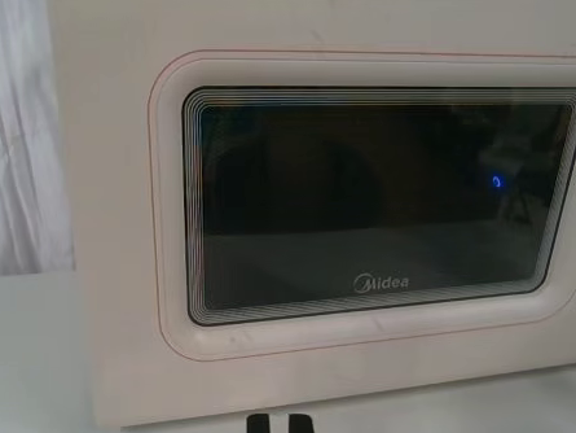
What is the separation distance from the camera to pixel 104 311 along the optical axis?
0.822ft

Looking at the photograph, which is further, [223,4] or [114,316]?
[114,316]

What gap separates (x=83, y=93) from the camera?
21.6 cm

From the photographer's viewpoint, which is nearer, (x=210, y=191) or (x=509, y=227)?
(x=210, y=191)

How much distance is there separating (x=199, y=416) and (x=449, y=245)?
18.0 centimetres

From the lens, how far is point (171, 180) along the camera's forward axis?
241mm

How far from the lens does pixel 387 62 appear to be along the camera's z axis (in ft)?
0.833

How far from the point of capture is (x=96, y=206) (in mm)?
233

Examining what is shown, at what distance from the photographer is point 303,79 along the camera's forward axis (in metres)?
0.245

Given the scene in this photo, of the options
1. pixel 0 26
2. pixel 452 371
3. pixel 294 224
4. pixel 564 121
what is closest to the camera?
pixel 294 224

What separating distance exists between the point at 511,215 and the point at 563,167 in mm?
41

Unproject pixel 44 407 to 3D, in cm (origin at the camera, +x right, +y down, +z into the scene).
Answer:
(-16.0, 12.5, 31.7)

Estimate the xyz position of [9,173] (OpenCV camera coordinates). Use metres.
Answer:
(-0.299, -0.047, 0.531)

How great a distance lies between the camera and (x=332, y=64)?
24.5 centimetres

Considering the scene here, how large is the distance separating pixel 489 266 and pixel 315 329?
0.394 ft

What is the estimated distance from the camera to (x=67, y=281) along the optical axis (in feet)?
1.600

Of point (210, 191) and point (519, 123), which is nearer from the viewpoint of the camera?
point (210, 191)

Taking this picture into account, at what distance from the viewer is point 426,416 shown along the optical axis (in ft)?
1.063

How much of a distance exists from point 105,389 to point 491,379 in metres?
0.261

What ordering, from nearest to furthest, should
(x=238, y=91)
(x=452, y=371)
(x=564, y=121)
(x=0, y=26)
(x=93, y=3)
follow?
(x=93, y=3)
(x=238, y=91)
(x=564, y=121)
(x=452, y=371)
(x=0, y=26)

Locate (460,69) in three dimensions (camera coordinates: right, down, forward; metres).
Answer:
(0.085, -0.073, 0.268)

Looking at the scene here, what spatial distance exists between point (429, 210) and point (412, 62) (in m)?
0.086

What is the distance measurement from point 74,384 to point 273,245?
185 mm
